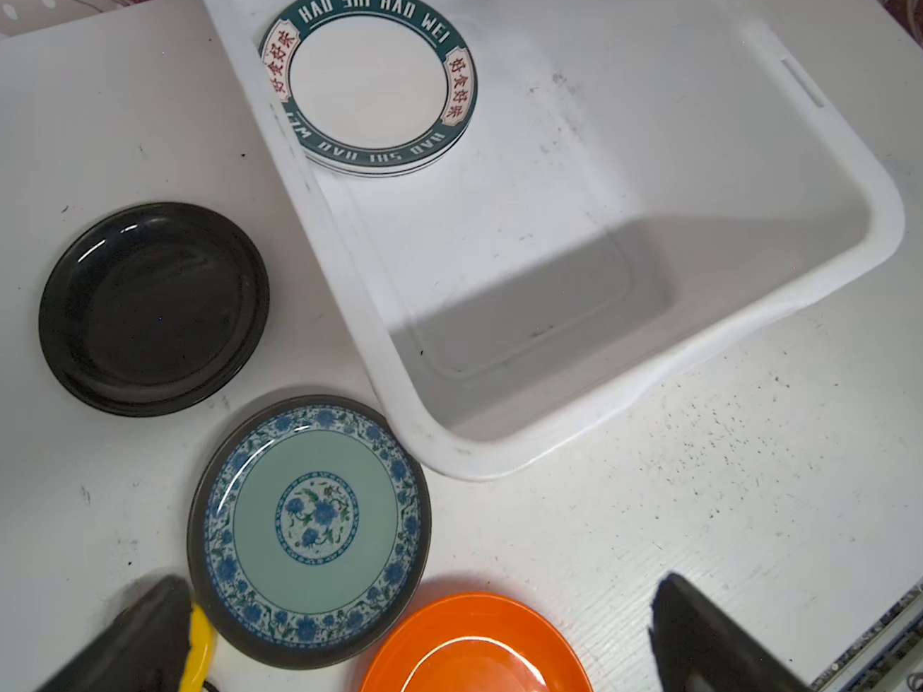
Q: distance from camera to the teal-rimmed white plate at pixel (368, 62), in centimetres? Use a full sentence.
A: Relative to the camera, the teal-rimmed white plate at pixel (368, 62) sits at a depth of 41.5 cm.
Q: distance from camera to the teal-blue floral plate at pixel (312, 509), in centimetres? Use a full sentence.
A: Relative to the camera, the teal-blue floral plate at pixel (312, 509) sits at a depth of 31.8 cm.
Q: distance from camera to the small black plate at pixel (151, 321), in centimetres? Use a full sentence.
A: Relative to the camera, the small black plate at pixel (151, 321) sits at a depth of 34.0 cm.
Q: Which way, and how far, should the hand shift sideways to be centered on the teal-rimmed white plate at pixel (368, 62), in centimetres? Use a full sentence.
A: To be in line with the teal-rimmed white plate at pixel (368, 62), the fingertips should slide 3.8 cm to the left.
Q: How much lateral travel brings the tool tip in line with the teal-blue floral plate at pixel (312, 509), in centimetres? Use a full sentence.
A: The lateral shift required before the jaws line up with the teal-blue floral plate at pixel (312, 509) is 6.9 cm to the left.
